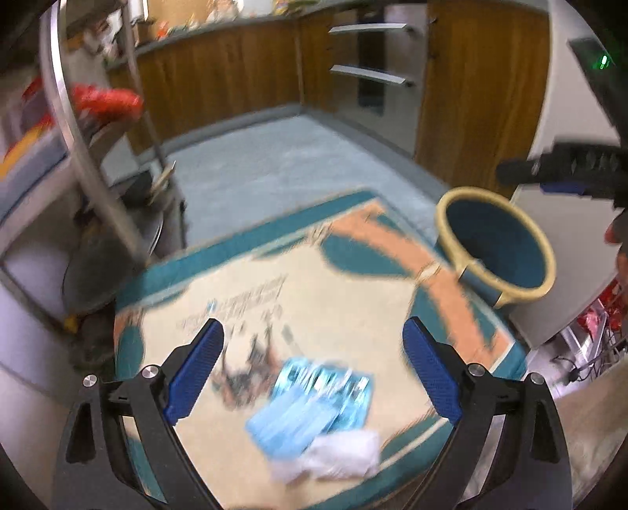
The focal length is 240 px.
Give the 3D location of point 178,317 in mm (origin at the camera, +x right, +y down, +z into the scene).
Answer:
(-184, 83, 292)

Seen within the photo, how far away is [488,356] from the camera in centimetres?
22.2

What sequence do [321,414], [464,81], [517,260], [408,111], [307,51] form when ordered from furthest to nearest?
[307,51] > [408,111] > [464,81] > [517,260] > [321,414]

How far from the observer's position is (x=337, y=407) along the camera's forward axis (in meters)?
0.203

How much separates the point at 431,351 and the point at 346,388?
0.175 m

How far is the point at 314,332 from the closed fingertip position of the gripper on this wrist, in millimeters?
155

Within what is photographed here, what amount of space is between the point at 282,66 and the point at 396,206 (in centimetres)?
124.3

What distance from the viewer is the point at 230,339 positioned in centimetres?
27.3

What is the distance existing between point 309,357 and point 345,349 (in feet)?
0.134

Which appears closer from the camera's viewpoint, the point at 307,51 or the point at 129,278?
the point at 129,278

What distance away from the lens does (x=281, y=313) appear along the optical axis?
0.295 meters

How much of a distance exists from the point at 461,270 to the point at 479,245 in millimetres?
261

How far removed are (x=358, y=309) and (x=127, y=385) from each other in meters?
0.267

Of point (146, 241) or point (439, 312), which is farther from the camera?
point (146, 241)

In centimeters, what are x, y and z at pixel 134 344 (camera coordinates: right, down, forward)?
(-25.2, 12.4, 26.1)

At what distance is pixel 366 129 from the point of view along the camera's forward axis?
98.0cm

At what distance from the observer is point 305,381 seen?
0.749 feet

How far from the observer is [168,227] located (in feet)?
2.013

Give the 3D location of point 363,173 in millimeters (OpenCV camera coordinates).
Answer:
(212, -343, 931)

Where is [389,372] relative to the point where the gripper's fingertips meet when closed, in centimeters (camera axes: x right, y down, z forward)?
(8.5, 9.1, 10.3)

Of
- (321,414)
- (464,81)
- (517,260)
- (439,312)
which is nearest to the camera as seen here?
(321,414)

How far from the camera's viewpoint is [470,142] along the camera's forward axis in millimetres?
528

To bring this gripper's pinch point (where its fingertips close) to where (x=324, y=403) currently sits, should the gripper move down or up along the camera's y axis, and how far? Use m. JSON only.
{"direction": "down", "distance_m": 0.105}

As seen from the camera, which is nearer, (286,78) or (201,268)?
(201,268)

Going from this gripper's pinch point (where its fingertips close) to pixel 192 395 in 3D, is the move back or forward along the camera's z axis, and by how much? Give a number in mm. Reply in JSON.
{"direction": "back", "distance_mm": 62}

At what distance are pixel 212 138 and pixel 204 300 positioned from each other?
144.5 centimetres

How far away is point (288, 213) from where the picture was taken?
413mm
